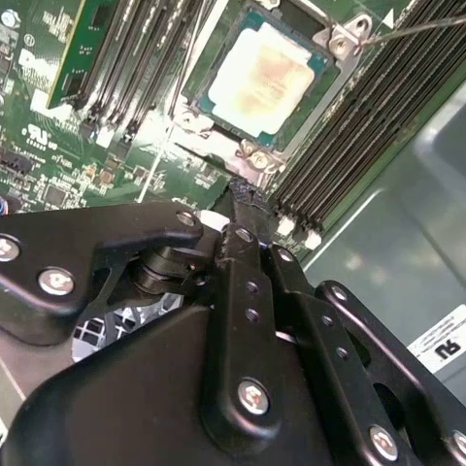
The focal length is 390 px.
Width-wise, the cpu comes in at 4.3 centimeters.
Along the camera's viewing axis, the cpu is 19.1 centimeters out.
